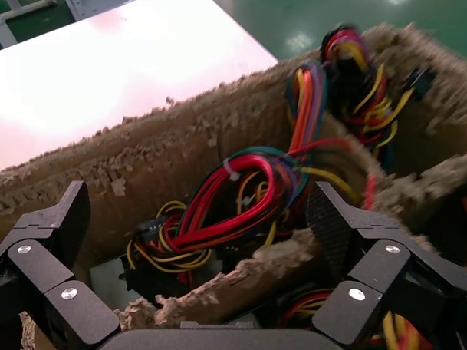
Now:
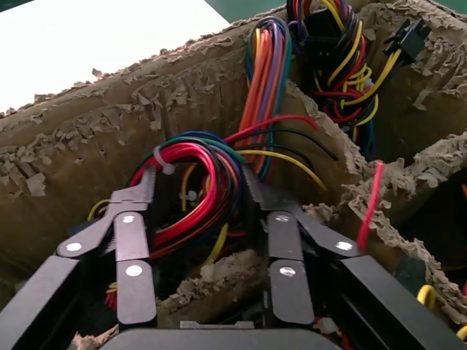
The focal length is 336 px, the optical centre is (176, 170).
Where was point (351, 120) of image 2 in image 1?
[374, 142]
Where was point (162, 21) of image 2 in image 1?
[197, 41]
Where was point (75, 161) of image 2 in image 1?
[148, 169]
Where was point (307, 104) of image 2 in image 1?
[338, 128]
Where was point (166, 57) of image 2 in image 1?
[224, 91]
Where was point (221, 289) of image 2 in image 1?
[269, 268]
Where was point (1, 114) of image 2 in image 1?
[99, 132]
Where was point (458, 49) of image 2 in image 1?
[462, 87]
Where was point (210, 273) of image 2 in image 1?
[262, 256]
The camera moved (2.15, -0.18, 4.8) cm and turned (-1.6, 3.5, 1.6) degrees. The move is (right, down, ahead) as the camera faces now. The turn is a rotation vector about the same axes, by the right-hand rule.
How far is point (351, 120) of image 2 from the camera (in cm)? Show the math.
Match in image 1: (374, 142)
Lens distortion: small
With the camera's turn undone = (374, 142) rotated by (1.6, -3.5, -1.6) degrees = (347, 129)
Parallax in y = 129 - 120 = 9 px, too small to triangulate
Estimated depth: about 17.8 cm
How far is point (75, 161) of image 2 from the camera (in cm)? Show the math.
Match in image 1: (148, 169)
Lens distortion: small
With the camera's turn undone = (148, 169) rotated by (1.6, -3.5, -1.6) degrees = (127, 161)
Parallax in x = 127 - 75 = 52 px
Pixels from centre = 127 - 176 = -49 px
Depth = (focal length * move right - pixels from centre * move ahead) / parallax = (336 * 2.15 - (-49) * 4.8) / 52 = (722.4 - (-235.2)) / 52 = 957.6 / 52 = 18.4 cm
